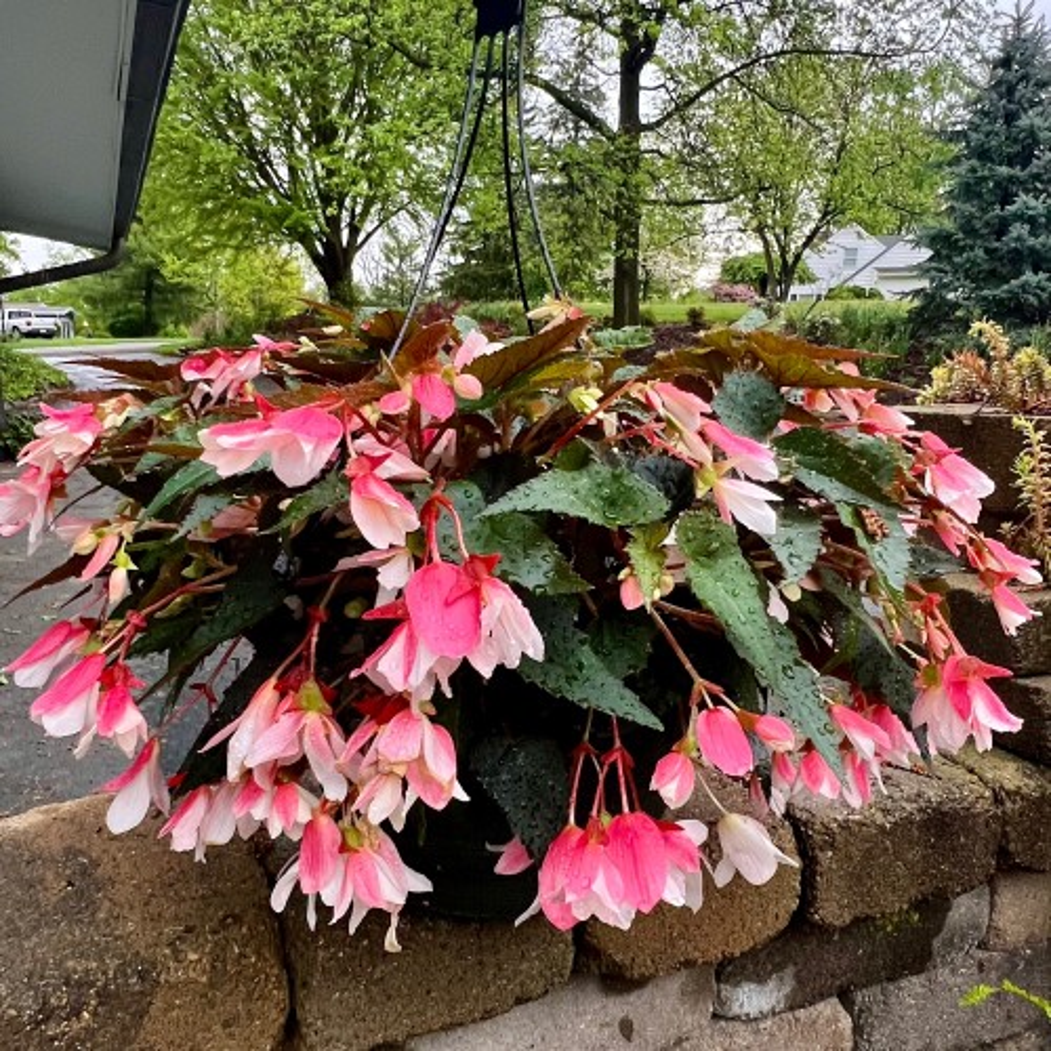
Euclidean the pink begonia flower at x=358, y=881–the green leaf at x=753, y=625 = 20.4 centimetres
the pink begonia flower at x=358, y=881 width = 6.6 centimetres
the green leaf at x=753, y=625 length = 12.8 centimetres
